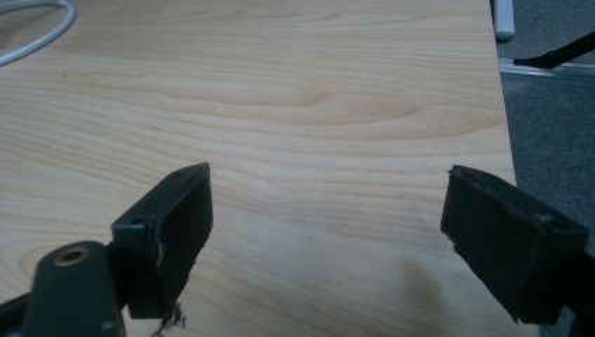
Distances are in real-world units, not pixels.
- Please compute the straight-line distance between the spot at (187, 215) and the spot at (542, 187). Use a full sentence.
- The distance of the spot at (187, 215) from the spot at (542, 187) is about 983 millimetres.
- i need the depth for the spot at (355, 288)
Use a full sentence.
- The range from the camera to the spot at (355, 288) is 109 millimetres.
- Which one is less deep in the scene, the spot at (542, 187) or the spot at (351, 66)? Use a full sentence.
- Comparing the spot at (542, 187) with the spot at (351, 66), the nearer to the camera is the spot at (351, 66).
